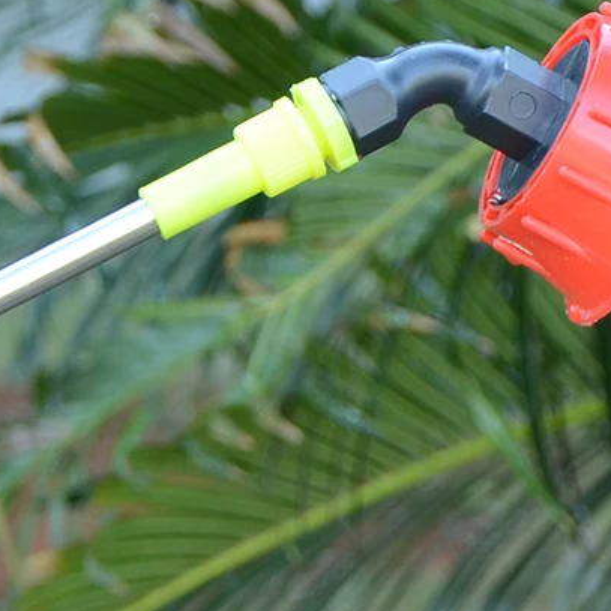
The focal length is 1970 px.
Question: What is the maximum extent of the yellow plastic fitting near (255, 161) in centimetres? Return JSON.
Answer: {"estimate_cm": 3.8}

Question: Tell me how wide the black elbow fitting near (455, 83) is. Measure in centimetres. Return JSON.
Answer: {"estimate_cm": 1.6}

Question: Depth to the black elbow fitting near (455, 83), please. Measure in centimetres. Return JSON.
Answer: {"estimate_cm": 37.0}

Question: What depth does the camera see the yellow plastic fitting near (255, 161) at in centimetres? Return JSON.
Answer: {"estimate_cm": 35.7}

